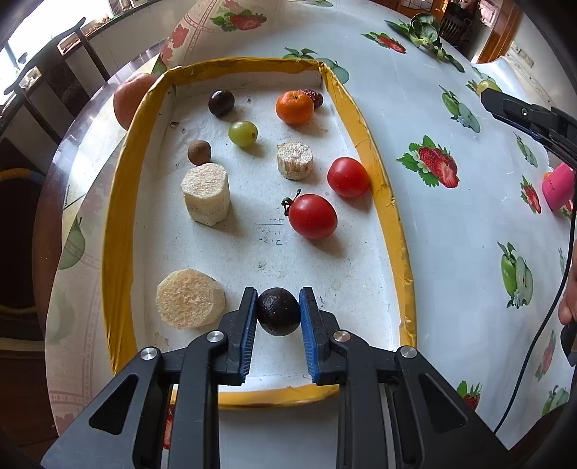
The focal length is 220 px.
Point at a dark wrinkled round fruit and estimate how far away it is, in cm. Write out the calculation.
Pixel: (277, 306)
Edges: (278, 287), (278, 336)
Apparent span = 336 - 287 = 49 px
True span ~ 2.6 cm
Distance = focal length * true span / apparent span = 220 * 2.6 / 49 = 11.7 cm
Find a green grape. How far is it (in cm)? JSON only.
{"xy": [243, 132], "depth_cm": 17.3}
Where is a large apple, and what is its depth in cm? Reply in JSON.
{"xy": [129, 95], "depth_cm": 16.0}
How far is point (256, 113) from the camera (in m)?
0.204
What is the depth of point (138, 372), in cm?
5.4
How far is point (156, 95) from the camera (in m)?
0.167
